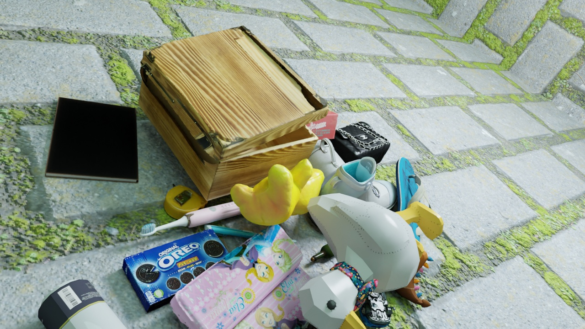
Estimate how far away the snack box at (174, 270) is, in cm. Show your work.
Endpoints: (132, 286), (222, 242)
Physical size ≈ 15.0 cm
Size in the image = √((222 − 132)² + (286 − 242)²) = 100 px
Focal length ≈ 420 px
Depth = focal length × physical size / size in the image = 420 × 15.0 / 100 = 63.0 cm
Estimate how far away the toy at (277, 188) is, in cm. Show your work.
Endpoints: (241, 214), (323, 172)
Physical size ≈ 15.7 cm
Size in the image = √((323 − 241)² + (214 − 172)²) = 92 px
Depth = focal length × physical size / size in the image = 420 × 15.7 / 92 = 71.7 cm
